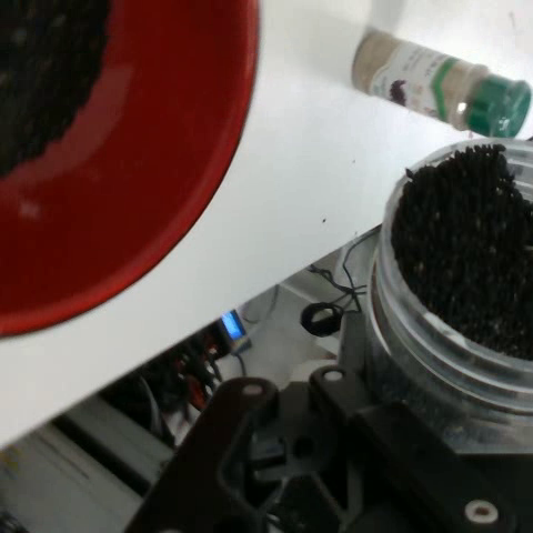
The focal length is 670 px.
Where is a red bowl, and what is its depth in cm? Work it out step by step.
Position in the image: (97, 210)
Edge pixels: (69, 130), (200, 212)
Apparent span = √((200 − 69)² + (212 − 130)²) = 155 px
True span ≈ 5.5 cm
Depth = focal length × true span / apparent span = 670 × 5.5 / 155 = 23.8 cm
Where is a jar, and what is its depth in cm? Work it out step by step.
Position in the image: (455, 91)
Edge pixels: (356, 59), (525, 115)
Apparent span = √((525 − 356)² + (115 − 59)²) = 178 px
True span ≈ 10.6 cm
Depth = focal length × true span / apparent span = 670 × 10.6 / 178 = 39.9 cm
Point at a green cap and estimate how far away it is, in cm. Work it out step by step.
Position in the image: (500, 102)
Edge pixels: (469, 101), (526, 112)
Apparent span = √((526 − 469)² + (112 − 101)²) = 58 px
True span ≈ 3.4 cm
Depth = focal length × true span / apparent span = 670 × 3.4 / 58 = 39.3 cm
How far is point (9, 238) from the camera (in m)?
0.224
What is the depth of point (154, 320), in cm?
35.4
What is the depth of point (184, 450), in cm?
11.7
